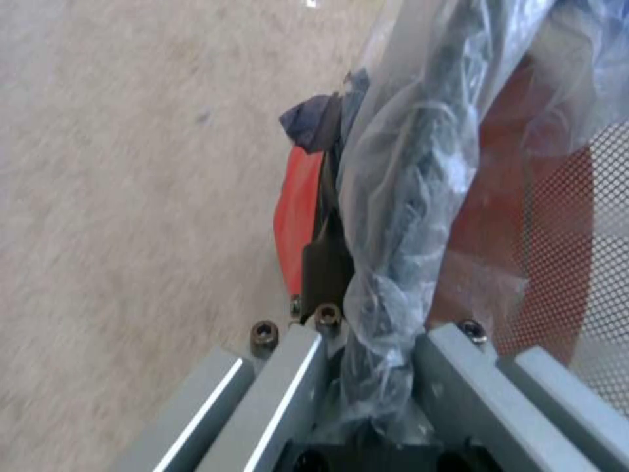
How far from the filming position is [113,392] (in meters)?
0.36

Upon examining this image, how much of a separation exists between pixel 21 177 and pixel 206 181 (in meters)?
0.18

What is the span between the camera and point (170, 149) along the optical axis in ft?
1.22

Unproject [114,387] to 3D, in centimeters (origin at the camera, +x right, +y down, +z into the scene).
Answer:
(-22.8, 13.4, 35.9)

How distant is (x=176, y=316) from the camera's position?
0.38m

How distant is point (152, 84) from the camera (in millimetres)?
361

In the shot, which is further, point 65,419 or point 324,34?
point 324,34

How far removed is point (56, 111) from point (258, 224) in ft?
0.76

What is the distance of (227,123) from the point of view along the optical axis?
39.2cm

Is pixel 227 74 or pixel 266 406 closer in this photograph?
pixel 266 406

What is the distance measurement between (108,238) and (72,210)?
0.04 metres

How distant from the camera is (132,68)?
35.2cm

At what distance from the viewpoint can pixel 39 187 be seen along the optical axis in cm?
32.7

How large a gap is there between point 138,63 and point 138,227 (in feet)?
0.45

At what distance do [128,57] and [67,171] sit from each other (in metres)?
0.11

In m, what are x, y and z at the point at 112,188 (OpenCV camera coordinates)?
(-0.225, -0.036, 0.352)

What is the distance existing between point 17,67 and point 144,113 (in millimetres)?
115

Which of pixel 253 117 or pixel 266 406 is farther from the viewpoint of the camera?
pixel 253 117

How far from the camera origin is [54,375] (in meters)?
0.34

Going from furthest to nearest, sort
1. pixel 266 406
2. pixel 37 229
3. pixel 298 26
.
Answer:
pixel 298 26
pixel 37 229
pixel 266 406

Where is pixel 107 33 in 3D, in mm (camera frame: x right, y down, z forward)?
(-224, -161, 342)

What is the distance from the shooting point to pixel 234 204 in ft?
1.31

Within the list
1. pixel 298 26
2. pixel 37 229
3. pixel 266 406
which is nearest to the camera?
pixel 266 406
